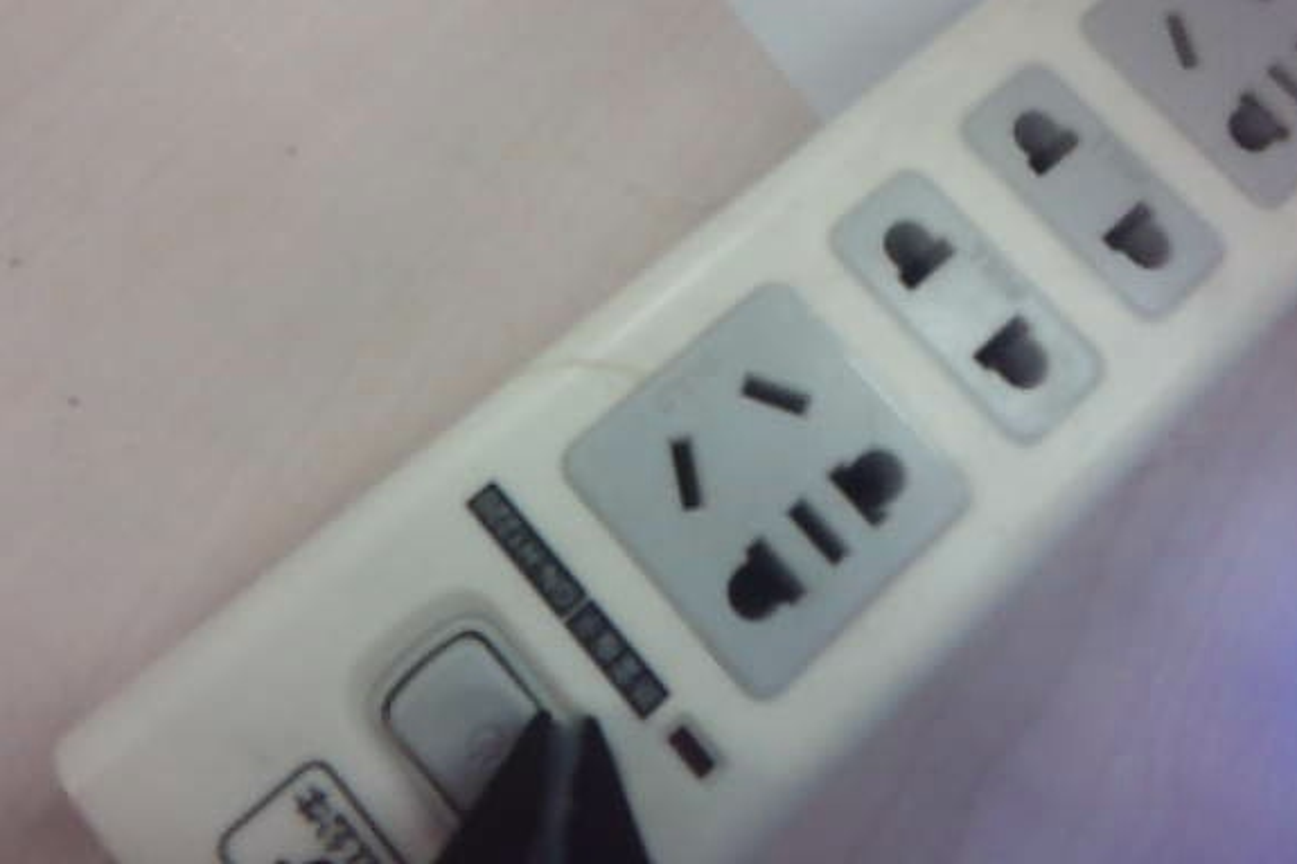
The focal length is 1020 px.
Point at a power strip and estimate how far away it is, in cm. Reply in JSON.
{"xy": [713, 535], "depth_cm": 11.0}
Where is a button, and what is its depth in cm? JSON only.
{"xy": [461, 707], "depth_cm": 10.2}
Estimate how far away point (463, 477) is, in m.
0.108
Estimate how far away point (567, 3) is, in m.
0.164
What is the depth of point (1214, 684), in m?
0.148
